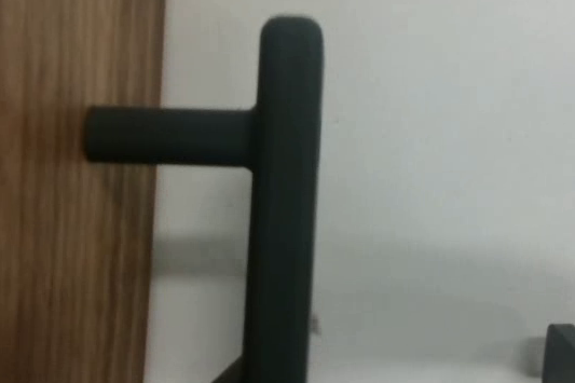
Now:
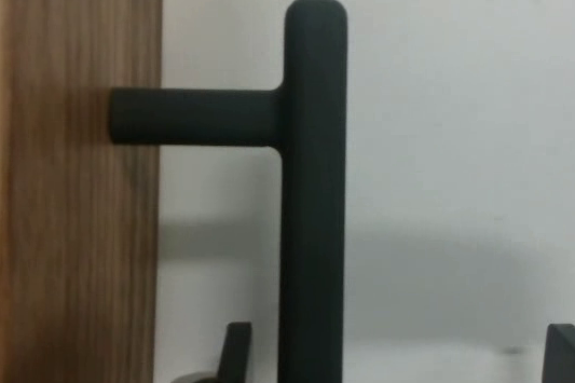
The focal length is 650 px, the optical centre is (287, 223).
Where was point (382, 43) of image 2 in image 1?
out of view
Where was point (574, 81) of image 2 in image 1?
out of view
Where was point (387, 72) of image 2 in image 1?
out of view
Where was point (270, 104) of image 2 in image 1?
moved
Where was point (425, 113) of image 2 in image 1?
out of view
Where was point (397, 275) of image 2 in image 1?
out of view
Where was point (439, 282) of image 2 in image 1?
out of view
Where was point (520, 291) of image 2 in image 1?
out of view
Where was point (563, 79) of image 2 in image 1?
out of view
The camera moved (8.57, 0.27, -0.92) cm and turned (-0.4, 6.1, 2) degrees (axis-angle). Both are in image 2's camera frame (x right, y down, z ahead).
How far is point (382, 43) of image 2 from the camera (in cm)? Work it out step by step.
Same point in image 1: out of view, so can't triangulate
Depth ≈ 22.3 cm
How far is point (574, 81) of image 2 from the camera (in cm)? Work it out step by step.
Same point in image 1: out of view, so can't triangulate
Depth ≈ 22.2 cm
